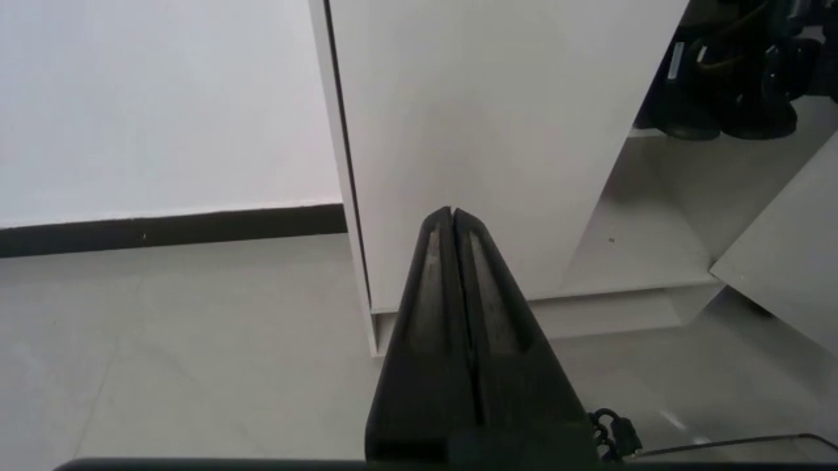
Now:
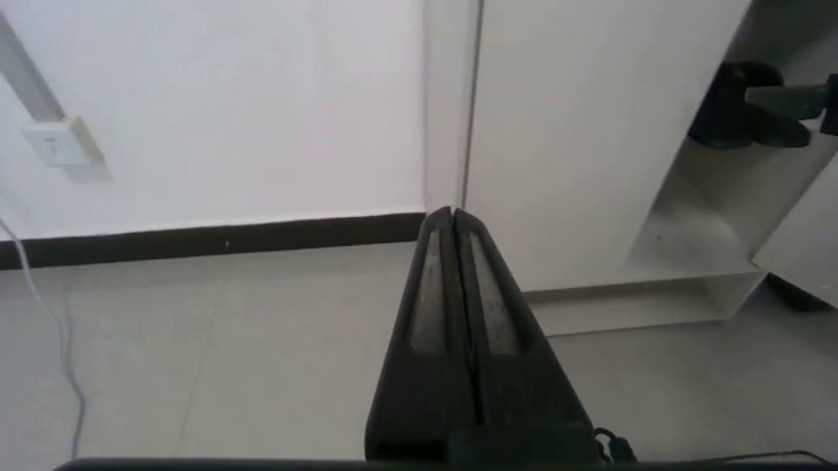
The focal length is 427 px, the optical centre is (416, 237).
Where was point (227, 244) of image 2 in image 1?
[142, 236]
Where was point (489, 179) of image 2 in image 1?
[373, 194]
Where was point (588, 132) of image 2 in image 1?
[490, 139]
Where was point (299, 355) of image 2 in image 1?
[211, 362]
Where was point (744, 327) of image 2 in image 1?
[704, 336]
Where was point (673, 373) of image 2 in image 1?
[618, 388]
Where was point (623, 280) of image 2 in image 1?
[562, 293]
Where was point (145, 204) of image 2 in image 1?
[41, 195]
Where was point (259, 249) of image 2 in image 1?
[179, 241]
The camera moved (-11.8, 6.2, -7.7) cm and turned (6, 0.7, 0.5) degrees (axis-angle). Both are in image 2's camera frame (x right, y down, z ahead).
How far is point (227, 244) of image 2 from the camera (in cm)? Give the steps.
Same point in image 1: (142, 236)
Lens distortion: small
With the camera's turn undone = (142, 236) rotated by (-6, -0.7, -0.5) degrees = (133, 283)
Parallax in x = 133 - 227 = -94 px
Pixels from centre = 133 - 416 = -283 px
Depth = (focal length * move right - pixels from centre * move ahead) / parallax = (427 * (-11.8) - (-283) * (-7.7)) / (-94) = (-5038.6 - 2179.1) / (-94) = -7217.7 / (-94) = 76.8 cm
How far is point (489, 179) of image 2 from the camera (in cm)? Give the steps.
Same point in image 1: (373, 194)
Lens distortion: small
With the camera's turn undone = (373, 194) rotated by (-6, -0.7, -0.5) degrees = (368, 239)
Parallax in x = 368 - 489 = -121 px
Pixels from centre = 368 - 416 = -48 px
Depth = (focal length * move right - pixels from centre * move ahead) / parallax = (427 * (-11.8) - (-48) * (-7.7)) / (-121) = (-5038.6 - 369.6) / (-121) = -5408.2 / (-121) = 44.7 cm
